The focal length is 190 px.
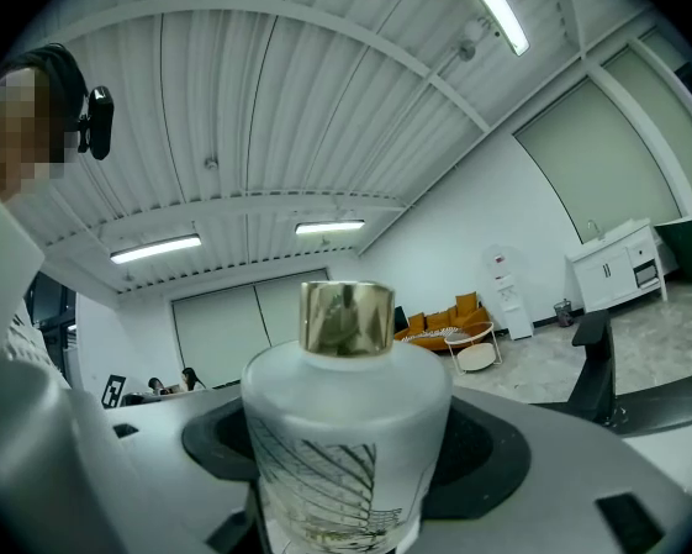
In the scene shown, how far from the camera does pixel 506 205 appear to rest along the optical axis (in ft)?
6.884

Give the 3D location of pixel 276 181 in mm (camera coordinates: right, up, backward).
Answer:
(-861, 1197, -2136)

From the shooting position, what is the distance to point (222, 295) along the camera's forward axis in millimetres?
3527

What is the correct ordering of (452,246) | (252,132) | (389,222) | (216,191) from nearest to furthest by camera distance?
(252,132) < (216,191) < (452,246) < (389,222)

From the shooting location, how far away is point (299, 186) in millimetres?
2375

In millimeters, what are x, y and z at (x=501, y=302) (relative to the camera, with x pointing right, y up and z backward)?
(2159, -330, -2113)

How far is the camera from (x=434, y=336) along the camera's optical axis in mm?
2963

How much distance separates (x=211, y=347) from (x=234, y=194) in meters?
2.932

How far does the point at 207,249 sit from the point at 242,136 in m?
2.106

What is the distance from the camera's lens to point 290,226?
10.397 ft

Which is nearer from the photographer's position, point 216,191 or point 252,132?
point 252,132

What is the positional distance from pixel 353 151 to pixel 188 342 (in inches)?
171.58

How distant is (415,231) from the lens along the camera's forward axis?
3648 mm

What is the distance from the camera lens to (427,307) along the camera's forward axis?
3660mm

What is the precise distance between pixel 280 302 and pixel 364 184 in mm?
2974

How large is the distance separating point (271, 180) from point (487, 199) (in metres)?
3.051

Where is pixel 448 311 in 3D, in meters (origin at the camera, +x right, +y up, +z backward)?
(1.869, -0.614, -3.090)

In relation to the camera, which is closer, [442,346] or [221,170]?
[221,170]

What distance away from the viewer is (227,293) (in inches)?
141.36

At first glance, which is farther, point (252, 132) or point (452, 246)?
point (452, 246)

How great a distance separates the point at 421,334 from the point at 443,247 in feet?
5.665

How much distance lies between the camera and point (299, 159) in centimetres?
195.7

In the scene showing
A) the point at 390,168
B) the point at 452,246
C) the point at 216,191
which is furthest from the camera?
the point at 452,246
